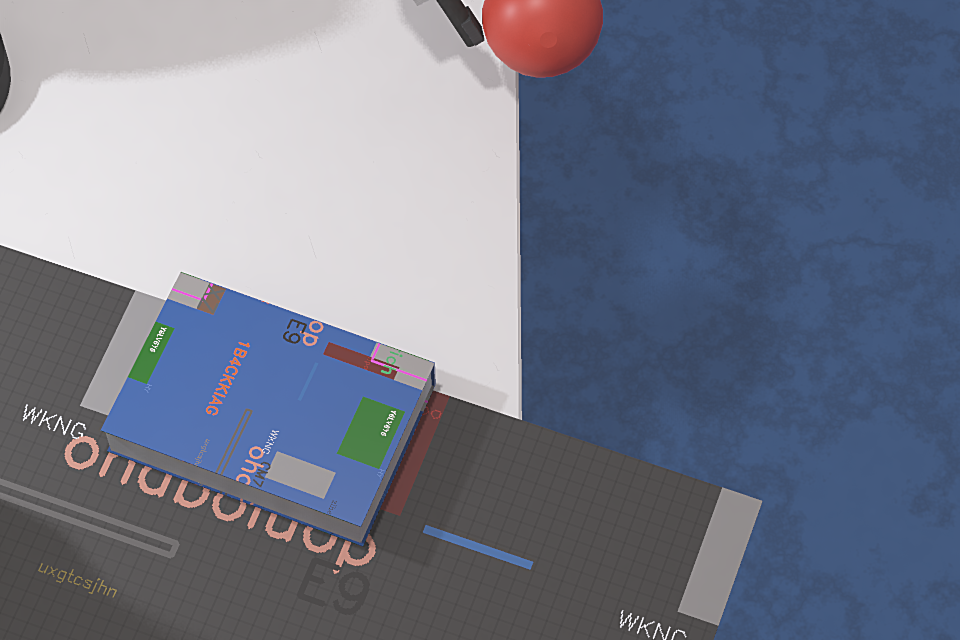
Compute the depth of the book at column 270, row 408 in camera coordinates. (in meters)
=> 1.7 meters
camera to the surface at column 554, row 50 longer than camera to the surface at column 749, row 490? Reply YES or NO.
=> NO
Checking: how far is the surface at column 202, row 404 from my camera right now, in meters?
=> 1.7 meters
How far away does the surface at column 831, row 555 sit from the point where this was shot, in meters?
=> 2.5 meters
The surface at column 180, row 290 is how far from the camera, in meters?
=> 1.7 meters
